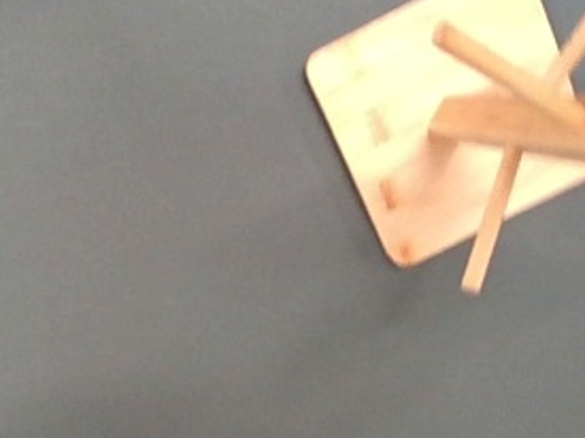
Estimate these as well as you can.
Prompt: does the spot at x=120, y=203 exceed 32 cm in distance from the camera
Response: yes

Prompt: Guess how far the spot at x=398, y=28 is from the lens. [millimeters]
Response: Roughly 570 mm from the viewpoint.

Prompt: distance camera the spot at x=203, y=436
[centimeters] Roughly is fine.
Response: Its depth is about 60 cm.

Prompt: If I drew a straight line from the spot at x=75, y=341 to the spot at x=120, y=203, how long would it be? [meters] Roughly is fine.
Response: Estimated: 0.10 m.

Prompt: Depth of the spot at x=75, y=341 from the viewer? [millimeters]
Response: Depth: 575 mm.

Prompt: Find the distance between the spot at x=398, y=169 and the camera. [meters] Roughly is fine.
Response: 0.58 m from the camera.

